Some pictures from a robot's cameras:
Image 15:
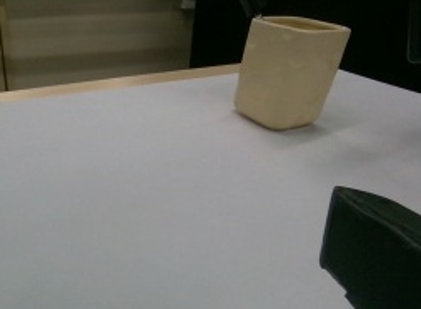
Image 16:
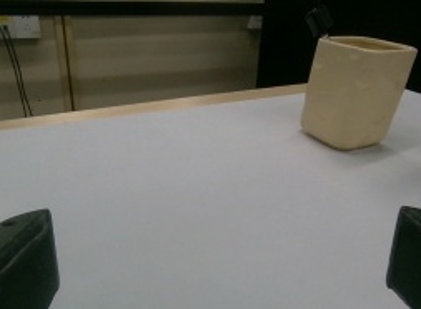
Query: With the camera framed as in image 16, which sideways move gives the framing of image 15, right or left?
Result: right
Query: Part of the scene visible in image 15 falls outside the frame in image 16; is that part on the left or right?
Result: right
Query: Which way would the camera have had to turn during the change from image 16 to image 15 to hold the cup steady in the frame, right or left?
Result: left
